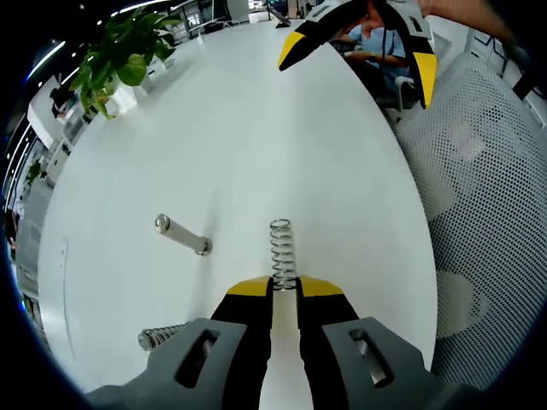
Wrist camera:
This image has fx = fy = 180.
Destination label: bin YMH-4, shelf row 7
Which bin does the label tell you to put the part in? The label says it goes in bin YMH-4.
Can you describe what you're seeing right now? I see a white table with metal springs and a pin on it, my gripper at the bottom, a leafy plant, a grey mesh surface on the right and a person in the background.
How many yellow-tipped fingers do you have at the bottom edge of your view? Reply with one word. Two
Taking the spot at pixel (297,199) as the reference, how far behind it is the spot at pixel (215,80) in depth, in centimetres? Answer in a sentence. Along the optical axis, the spot at pixel (215,80) is offset behind the spot at pixel (297,199) by 13.8 centimeters.
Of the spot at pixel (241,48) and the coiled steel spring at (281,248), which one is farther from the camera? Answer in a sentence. In terms of distance to the camera, between the coiled steel spring at (281,248) and the spot at pixel (241,48) the larger belongs to the spot at pixel (241,48).
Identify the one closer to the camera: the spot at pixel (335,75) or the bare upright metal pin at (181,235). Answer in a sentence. Of the spot at pixel (335,75) and the bare upright metal pin at (181,235), the one in front from the camera's view is the bare upright metal pin at (181,235).
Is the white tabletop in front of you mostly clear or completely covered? Mostly clear
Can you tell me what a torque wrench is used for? Tightening fasteners to a set torque
